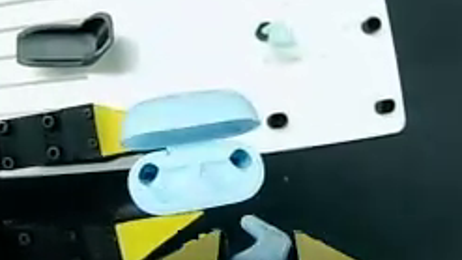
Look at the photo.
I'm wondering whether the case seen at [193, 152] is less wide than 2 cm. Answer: No
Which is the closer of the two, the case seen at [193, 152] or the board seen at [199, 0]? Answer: case
